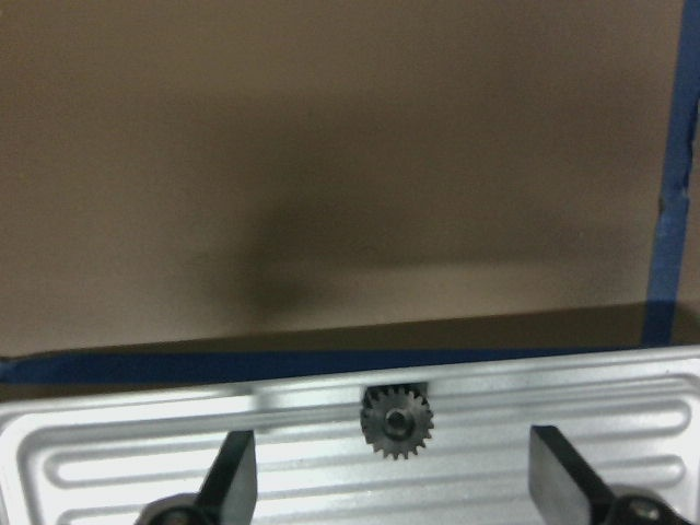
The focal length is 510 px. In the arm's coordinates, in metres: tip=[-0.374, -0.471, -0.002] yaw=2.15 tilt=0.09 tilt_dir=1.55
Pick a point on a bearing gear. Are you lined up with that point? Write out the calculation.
Bearing gear: at (395, 416)
Spot straight below the gripper: (389, 445)
Gap right in the picture: about 0.000 m
Gap up in the picture: about 0.013 m
Picture right, in the arm's axes = (cos(yaw), sin(yaw)) = (cos(2.15), sin(2.15)) = (-0.547, 0.837)
Picture up, in the arm's axes = (-sin(yaw), cos(yaw)) = (-0.837, -0.547)
Move = gap right * picture right + gap up * picture up = 0.000 * (-0.547, 0.837) + 0.013 * (-0.837, -0.547) = (-0.011, -0.007) m
Target = tip + move = (-0.374, -0.471) + (-0.011, -0.007) = (-0.385, -0.478) m
Distance to move = sqrt((-0.011)^2 + (-0.007)^2) = 0.013 m
Lined up (within 0.02 m)? 0.013 < 0.02, so yes
